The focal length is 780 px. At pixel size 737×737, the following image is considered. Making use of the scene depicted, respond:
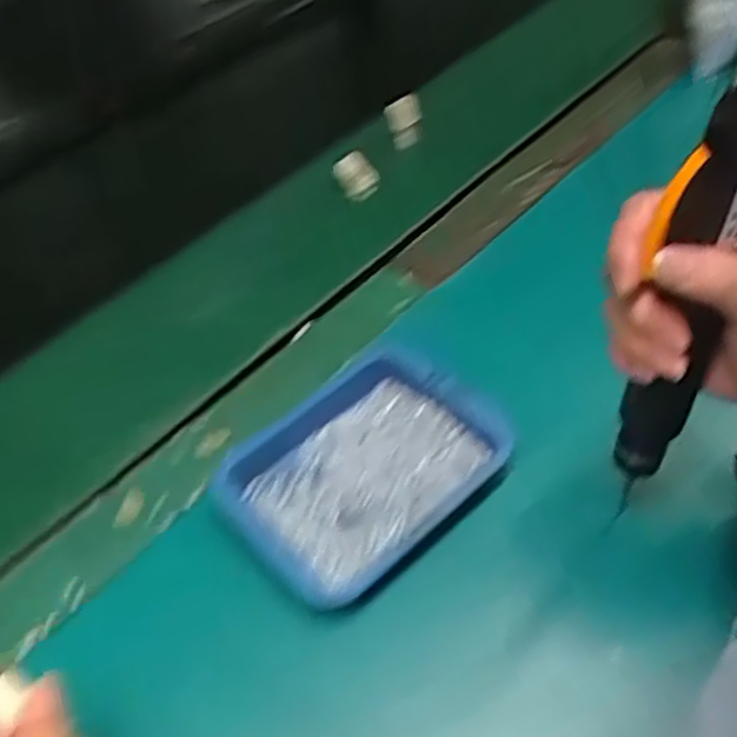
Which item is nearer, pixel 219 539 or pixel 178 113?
pixel 219 539

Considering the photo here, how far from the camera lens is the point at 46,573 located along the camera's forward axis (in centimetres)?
45.4

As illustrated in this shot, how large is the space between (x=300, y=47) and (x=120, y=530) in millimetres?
695

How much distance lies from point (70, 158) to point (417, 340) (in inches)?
19.12

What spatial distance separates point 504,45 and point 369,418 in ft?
1.808

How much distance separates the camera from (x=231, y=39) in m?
0.923

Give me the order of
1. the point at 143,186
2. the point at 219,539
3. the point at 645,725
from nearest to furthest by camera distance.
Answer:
the point at 645,725 → the point at 219,539 → the point at 143,186

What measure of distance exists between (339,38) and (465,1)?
279mm

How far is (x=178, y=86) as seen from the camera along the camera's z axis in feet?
2.778

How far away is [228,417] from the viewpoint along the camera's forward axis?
1.718 ft

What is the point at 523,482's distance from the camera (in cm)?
46.4

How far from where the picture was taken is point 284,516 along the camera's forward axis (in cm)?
46.6

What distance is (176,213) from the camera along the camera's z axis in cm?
98.1

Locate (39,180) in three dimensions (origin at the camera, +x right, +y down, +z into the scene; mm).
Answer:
(-337, -192, 802)

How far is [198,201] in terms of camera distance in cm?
99.4

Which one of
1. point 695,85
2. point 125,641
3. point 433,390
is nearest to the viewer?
point 125,641

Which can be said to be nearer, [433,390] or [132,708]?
[132,708]

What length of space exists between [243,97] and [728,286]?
2.434 ft

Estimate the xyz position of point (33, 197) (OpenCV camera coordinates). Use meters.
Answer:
(-0.352, -0.180, 0.825)

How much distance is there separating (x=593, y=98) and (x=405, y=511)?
47.4 cm

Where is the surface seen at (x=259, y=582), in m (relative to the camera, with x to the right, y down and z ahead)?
(-0.060, 0.117, 0.430)

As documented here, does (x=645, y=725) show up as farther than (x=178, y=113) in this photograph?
No

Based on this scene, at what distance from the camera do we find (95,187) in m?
0.861
